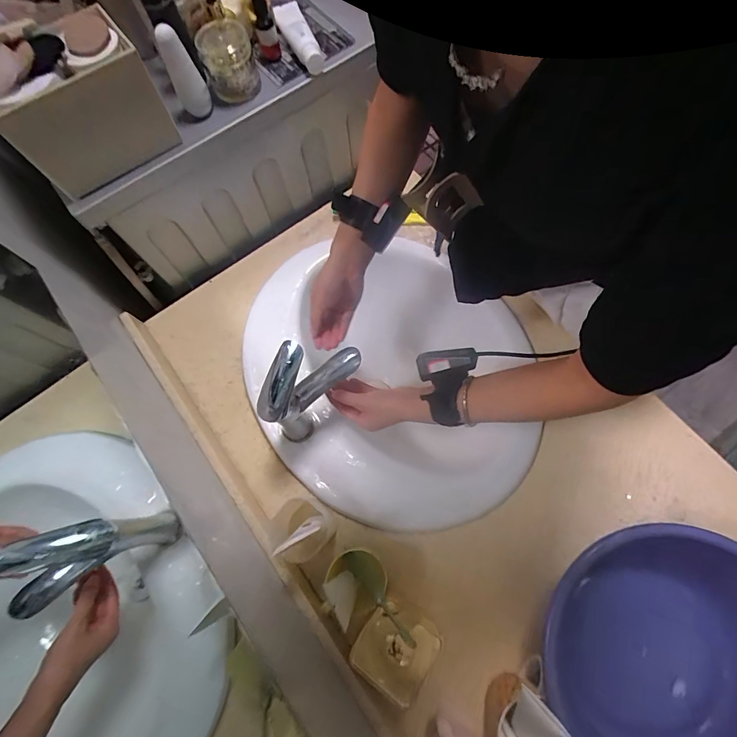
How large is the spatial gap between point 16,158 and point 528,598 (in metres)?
1.161

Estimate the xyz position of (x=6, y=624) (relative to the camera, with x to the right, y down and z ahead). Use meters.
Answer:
(-0.584, 0.413, 0.640)

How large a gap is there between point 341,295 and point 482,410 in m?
0.246

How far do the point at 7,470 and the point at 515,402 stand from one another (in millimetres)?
826

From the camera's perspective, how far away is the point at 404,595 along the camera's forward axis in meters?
0.576

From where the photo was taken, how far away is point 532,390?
0.412 m

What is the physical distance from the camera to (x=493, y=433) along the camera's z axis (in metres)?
0.622

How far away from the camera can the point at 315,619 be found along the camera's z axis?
0.532m

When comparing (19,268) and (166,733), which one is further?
(19,268)

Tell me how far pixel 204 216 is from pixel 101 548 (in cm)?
51.8

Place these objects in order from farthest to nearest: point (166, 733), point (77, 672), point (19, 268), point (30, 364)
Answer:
point (30, 364), point (19, 268), point (166, 733), point (77, 672)

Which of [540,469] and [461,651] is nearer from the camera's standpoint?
[461,651]

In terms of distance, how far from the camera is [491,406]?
1.455 ft

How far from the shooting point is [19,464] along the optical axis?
2.247 ft

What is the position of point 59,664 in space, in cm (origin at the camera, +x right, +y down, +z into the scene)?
(-36.3, 34.8, 46.6)

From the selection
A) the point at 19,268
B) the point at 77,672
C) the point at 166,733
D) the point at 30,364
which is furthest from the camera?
the point at 30,364

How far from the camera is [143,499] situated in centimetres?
65.1

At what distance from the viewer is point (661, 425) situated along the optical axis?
2.081 ft

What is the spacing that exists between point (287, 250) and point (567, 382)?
22.84 inches

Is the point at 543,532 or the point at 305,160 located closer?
the point at 543,532

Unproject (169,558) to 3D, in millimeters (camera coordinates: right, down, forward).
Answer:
(-296, 283, 592)

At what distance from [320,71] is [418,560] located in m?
0.762

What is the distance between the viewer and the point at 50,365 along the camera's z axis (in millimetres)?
719
